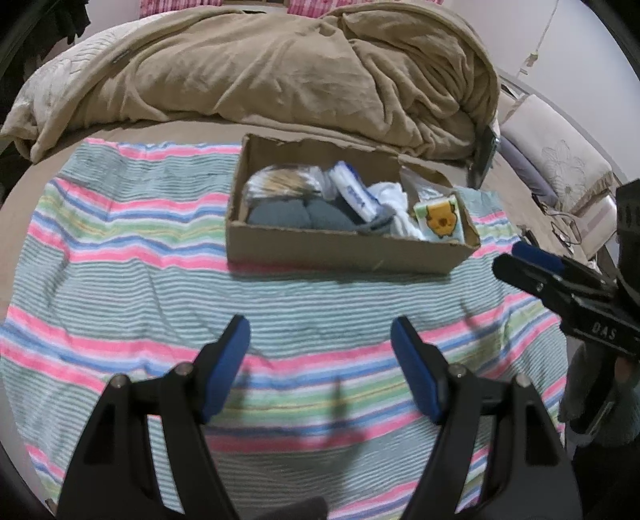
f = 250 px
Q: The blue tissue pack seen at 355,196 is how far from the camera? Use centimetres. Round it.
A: 19 cm from the camera.
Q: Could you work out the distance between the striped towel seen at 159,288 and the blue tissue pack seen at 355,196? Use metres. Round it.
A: Best guess: 0.19 m.
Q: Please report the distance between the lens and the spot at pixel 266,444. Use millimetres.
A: About 156 mm from the camera.
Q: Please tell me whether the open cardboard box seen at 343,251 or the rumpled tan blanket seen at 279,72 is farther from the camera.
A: It would be the rumpled tan blanket.
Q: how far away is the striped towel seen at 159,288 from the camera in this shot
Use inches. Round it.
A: 7 in from the camera.
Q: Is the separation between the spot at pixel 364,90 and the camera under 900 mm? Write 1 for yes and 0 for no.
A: 1
